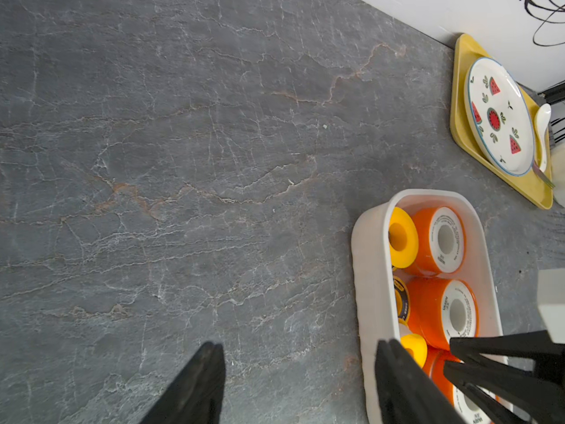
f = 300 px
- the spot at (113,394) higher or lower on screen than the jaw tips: lower
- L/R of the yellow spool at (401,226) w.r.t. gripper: right
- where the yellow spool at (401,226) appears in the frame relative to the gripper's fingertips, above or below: above
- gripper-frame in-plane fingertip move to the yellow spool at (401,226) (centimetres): 10.8 right / 9.1 down
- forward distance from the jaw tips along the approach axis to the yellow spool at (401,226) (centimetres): 19.9
